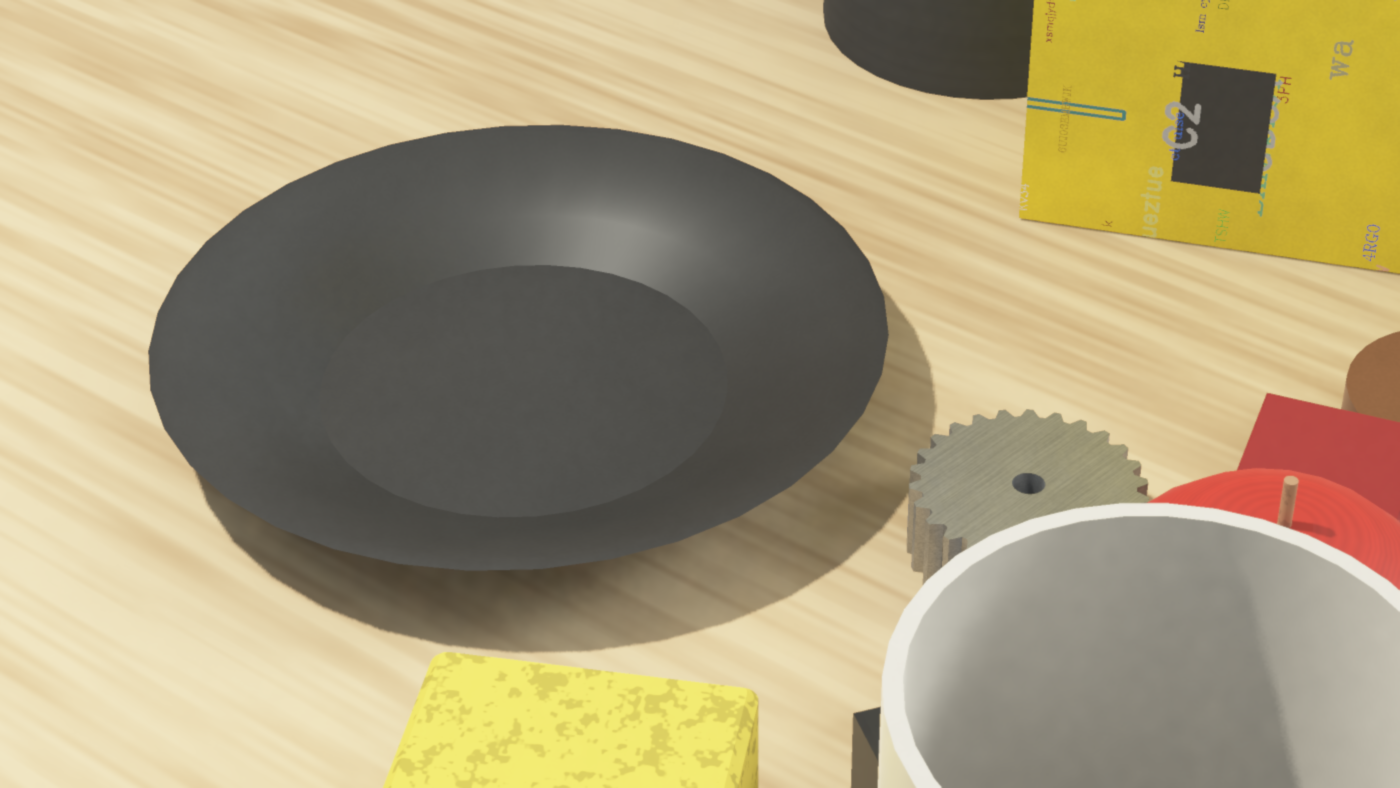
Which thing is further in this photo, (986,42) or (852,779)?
(986,42)

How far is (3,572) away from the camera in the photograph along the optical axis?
567 mm

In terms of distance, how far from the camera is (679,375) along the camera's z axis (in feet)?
2.004

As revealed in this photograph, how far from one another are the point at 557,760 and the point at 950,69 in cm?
29.2

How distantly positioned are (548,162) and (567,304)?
44mm

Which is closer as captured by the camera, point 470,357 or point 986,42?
point 470,357

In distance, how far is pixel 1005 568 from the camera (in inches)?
16.24

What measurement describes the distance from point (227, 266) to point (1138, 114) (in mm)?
218

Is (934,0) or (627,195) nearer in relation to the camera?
(627,195)

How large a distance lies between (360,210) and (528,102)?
0.270ft

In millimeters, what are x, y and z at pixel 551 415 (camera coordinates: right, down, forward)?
(-33, 5, 600)

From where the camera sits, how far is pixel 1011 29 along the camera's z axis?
696mm

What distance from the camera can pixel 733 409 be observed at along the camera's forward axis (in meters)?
0.599

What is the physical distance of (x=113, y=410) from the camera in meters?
0.610

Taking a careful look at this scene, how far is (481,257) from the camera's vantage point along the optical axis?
64.6cm

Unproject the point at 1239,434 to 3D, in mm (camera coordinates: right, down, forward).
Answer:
(121, 9, 598)

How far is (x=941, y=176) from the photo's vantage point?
68.1 centimetres
